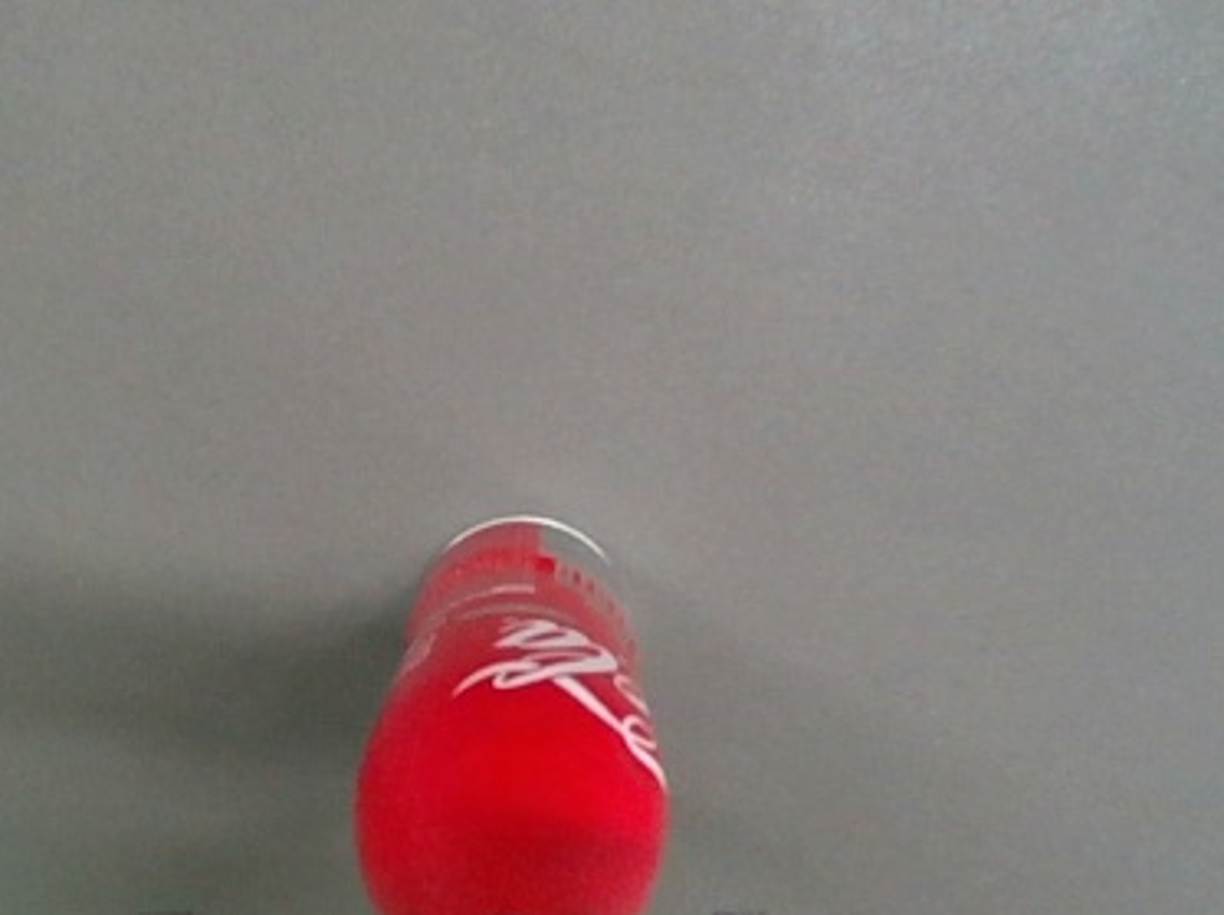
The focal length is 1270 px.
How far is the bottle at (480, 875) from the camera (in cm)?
18.9
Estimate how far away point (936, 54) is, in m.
0.288
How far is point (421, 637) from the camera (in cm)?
24.6
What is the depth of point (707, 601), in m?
0.318
